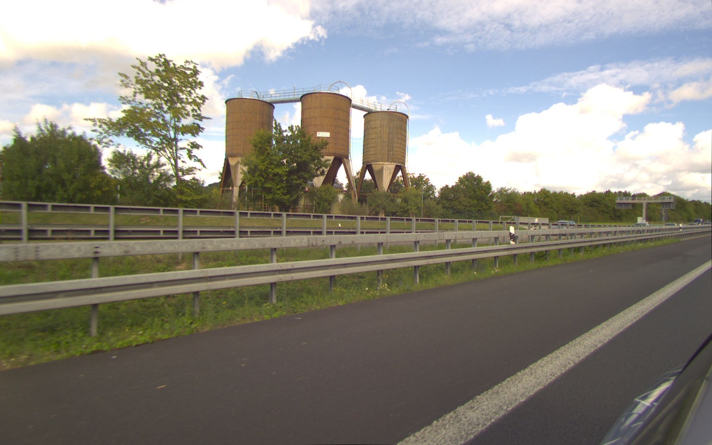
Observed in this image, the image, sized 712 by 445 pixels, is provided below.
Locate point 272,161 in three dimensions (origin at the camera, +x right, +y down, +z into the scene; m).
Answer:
(-5.91, -4.06, 27.45)

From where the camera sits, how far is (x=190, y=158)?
24.4m

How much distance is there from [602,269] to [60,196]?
2473 centimetres

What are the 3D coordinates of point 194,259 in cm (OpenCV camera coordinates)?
(-359, 91, 842)

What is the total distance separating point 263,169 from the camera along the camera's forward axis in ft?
88.0

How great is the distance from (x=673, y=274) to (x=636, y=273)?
3.07 feet

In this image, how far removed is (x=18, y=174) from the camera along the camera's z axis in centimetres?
1849

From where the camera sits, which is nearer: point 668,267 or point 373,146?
point 668,267

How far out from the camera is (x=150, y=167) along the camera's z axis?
2254 centimetres

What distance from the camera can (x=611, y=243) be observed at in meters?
19.7

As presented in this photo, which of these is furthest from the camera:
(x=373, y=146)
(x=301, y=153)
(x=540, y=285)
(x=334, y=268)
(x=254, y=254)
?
(x=373, y=146)

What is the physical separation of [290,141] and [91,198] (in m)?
13.1

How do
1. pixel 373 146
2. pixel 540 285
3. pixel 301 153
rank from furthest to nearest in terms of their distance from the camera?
pixel 373 146, pixel 301 153, pixel 540 285

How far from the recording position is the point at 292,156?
1061 inches

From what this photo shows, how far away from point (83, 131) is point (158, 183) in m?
4.65

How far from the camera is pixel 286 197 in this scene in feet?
96.7

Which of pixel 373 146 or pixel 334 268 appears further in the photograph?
pixel 373 146

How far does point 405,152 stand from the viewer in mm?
51630

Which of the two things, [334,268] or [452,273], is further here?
[452,273]

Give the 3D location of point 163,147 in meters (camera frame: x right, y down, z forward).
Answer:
(-11.97, -4.36, 23.48)

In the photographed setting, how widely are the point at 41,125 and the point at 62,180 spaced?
297 centimetres

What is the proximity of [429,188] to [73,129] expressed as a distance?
62956mm

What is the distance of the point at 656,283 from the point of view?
8.78 meters
